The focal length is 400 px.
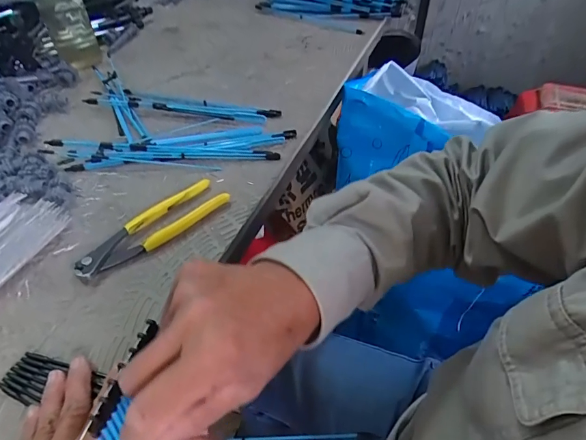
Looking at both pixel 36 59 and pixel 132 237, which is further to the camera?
pixel 36 59

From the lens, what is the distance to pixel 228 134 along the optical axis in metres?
0.52

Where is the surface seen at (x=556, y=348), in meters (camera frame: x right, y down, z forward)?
(0.136, 0.067, 0.207)

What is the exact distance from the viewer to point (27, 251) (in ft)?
1.30

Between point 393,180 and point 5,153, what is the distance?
0.46 m

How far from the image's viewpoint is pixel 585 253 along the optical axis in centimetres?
22.9

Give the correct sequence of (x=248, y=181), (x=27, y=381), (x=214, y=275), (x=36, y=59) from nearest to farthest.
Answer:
1. (x=214, y=275)
2. (x=27, y=381)
3. (x=248, y=181)
4. (x=36, y=59)

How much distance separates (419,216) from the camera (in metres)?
0.28

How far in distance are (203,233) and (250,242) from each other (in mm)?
291

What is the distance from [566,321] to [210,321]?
0.17m

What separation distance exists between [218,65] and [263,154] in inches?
10.09

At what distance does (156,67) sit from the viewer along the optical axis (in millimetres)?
649

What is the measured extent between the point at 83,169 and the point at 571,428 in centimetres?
51.3

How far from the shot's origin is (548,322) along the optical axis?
207 millimetres

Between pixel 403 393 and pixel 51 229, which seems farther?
pixel 403 393

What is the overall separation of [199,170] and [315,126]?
174mm

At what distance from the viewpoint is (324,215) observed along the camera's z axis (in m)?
0.29

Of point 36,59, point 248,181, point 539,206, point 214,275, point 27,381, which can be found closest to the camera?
point 214,275

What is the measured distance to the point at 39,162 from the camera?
18.47 inches

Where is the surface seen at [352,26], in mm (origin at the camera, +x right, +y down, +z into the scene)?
(106, -342, 709)

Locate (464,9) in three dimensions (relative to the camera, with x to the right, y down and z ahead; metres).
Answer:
(0.705, -0.862, 1.644)

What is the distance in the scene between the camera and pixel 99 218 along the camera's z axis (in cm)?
43.1
